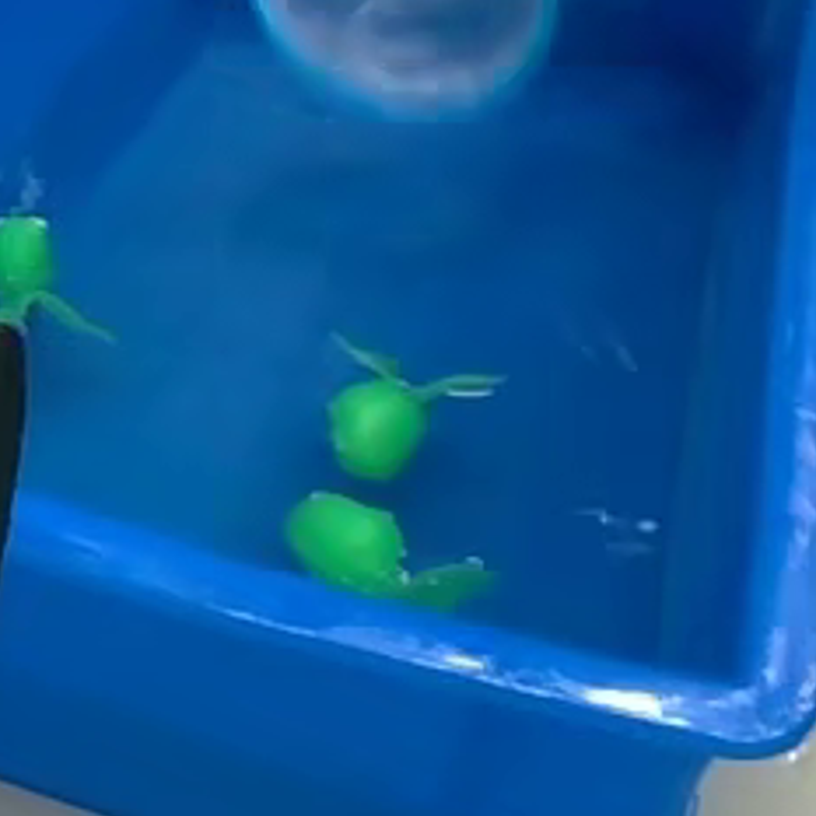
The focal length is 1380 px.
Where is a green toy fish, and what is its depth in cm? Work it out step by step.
Pixel: (348, 537)
Edge pixels: (289, 524), (485, 589)
Span in the image = sqrt((485 - 289)^2 + (589 - 524)^2) = 206 px
Actual span: about 3.5 cm
Depth = focal length * actual span / span in the image = 1380 * 3.5 / 206 = 23.4 cm
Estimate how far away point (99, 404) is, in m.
0.255
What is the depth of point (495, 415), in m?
0.262
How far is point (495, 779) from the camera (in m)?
0.162
